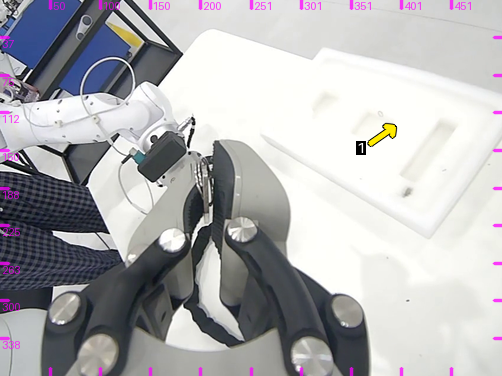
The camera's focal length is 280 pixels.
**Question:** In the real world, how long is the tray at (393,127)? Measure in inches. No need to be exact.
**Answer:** The overall length of the tray at (393,127) works out to 12 in.

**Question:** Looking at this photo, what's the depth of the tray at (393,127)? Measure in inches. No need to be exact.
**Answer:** The range from the camera to the tray at (393,127) is 16 in.

